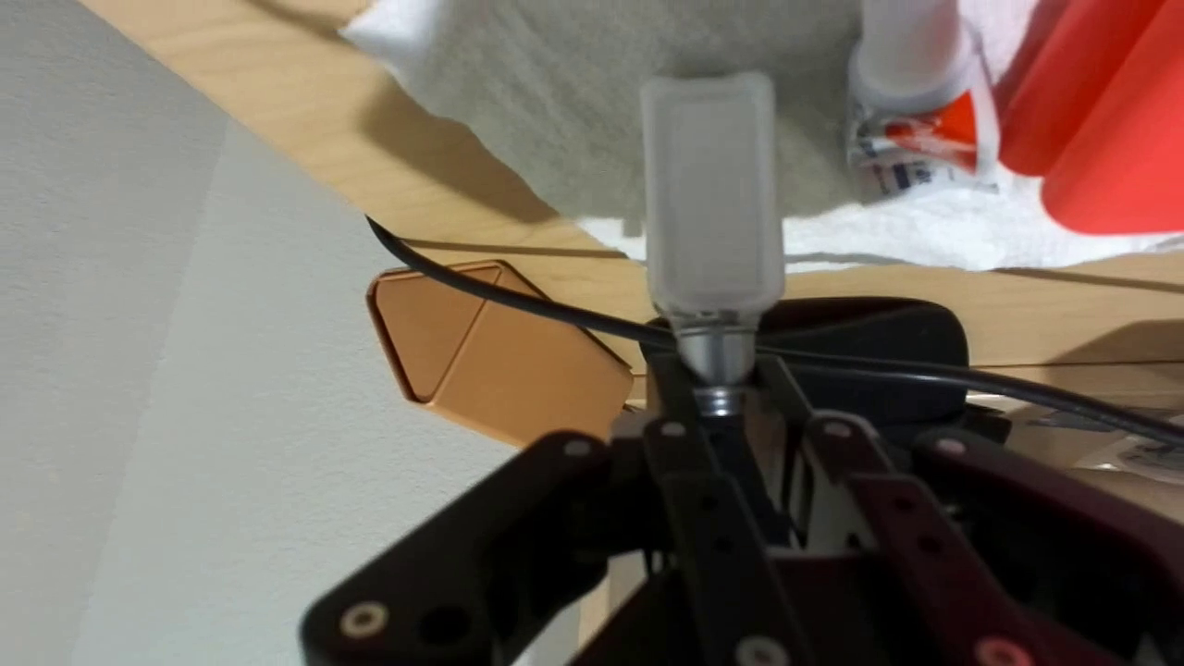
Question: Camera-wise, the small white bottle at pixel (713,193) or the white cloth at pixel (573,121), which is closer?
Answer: The small white bottle.

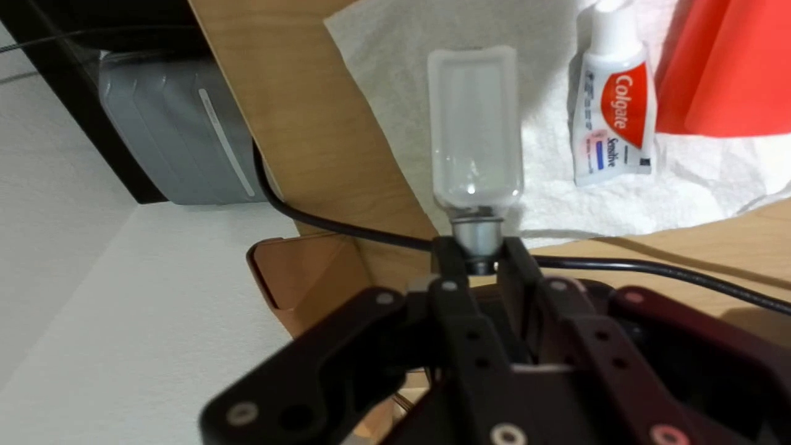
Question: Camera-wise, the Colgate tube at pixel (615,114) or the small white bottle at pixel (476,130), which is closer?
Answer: The small white bottle.

